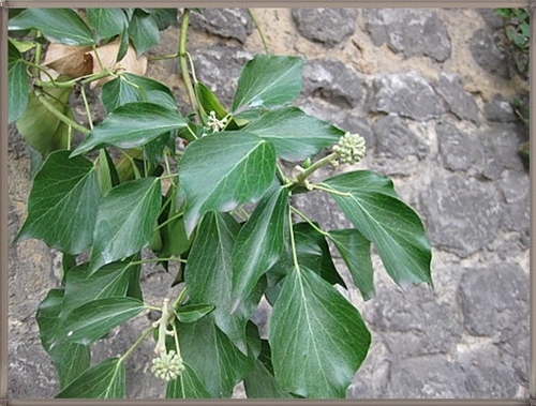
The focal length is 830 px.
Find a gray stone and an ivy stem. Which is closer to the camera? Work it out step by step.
Gray stone: pixel (415, 321), depth ~ 83.7 cm
Ivy stem: pixel (185, 64), depth ~ 68.5 cm
Depths: 68.5 < 83.7
Closer to the camera: ivy stem
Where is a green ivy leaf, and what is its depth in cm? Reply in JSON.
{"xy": [216, 273], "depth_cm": 51.9}
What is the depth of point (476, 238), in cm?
88.5
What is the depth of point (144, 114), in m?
0.522
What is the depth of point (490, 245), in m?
0.894
